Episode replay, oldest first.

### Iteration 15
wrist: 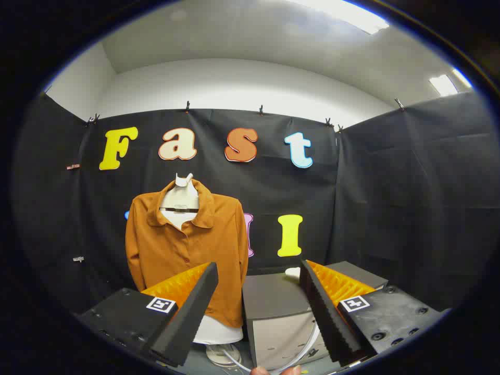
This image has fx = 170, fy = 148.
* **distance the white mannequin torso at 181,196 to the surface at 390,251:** 106.4 cm
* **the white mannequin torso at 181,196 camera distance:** 54.6 cm
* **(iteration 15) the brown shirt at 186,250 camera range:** 49.2 cm

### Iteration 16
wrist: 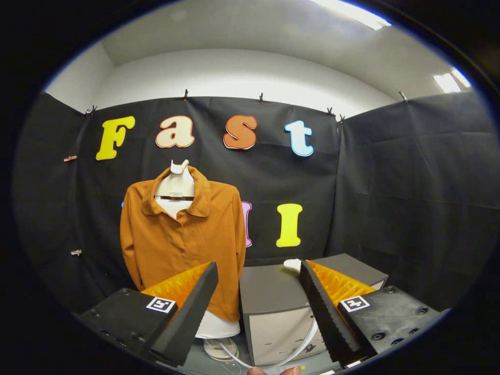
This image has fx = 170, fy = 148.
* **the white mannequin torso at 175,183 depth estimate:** 52.2 cm
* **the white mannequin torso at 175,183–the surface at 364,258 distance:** 109.9 cm
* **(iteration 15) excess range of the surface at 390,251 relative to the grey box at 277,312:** 27.8 cm
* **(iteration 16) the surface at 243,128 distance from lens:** 97.1 cm

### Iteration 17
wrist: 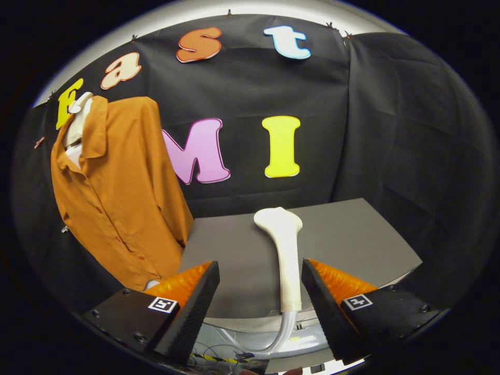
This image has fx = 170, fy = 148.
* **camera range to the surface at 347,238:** 33.9 cm
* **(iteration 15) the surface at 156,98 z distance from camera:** 103.1 cm
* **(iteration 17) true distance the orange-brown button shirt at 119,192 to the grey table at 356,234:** 54.5 cm

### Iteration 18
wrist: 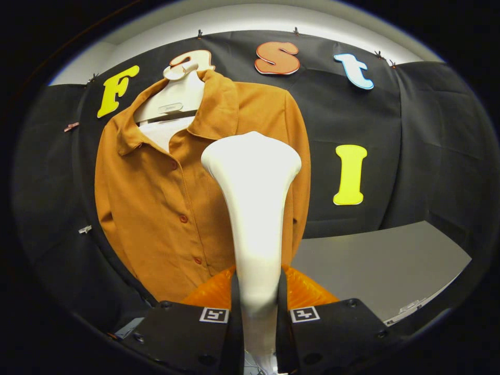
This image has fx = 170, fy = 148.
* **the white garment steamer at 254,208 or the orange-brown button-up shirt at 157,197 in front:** the white garment steamer
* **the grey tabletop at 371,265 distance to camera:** 25.6 cm
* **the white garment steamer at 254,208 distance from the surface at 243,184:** 2.0 cm

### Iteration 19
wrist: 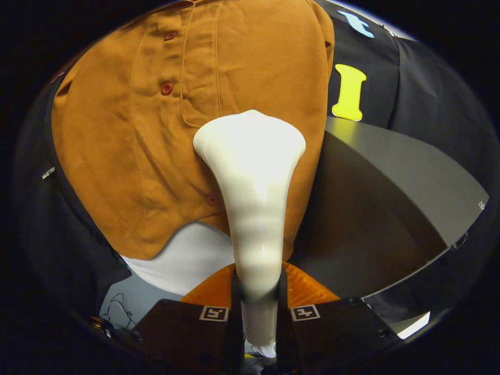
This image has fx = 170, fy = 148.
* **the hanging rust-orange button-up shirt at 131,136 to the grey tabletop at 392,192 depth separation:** 8.2 cm
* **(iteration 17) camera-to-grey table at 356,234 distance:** 34.2 cm
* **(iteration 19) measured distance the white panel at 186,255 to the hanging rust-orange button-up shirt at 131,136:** 20.2 cm
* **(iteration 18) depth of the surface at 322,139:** 61.7 cm
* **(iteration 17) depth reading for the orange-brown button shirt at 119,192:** 27.8 cm
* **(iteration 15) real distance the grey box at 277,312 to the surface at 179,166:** 94.5 cm
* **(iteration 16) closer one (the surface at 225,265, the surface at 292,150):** the surface at 225,265
